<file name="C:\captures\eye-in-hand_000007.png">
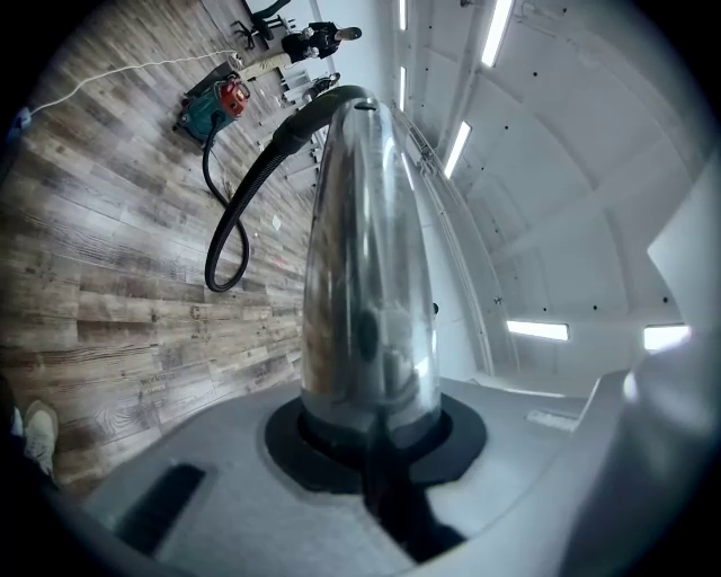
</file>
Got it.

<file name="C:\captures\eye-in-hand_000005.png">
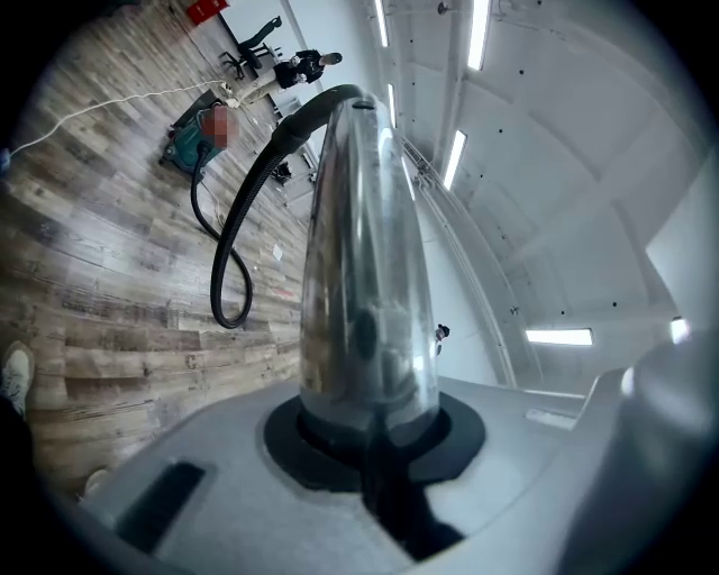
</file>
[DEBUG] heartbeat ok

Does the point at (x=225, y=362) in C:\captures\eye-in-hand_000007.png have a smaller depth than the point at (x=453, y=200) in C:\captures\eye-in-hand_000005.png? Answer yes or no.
Yes.

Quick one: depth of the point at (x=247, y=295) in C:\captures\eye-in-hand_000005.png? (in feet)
3.5

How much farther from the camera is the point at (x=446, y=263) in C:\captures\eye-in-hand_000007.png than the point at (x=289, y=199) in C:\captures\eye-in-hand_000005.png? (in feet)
4.1

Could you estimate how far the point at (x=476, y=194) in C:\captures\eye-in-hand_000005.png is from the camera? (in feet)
10.1

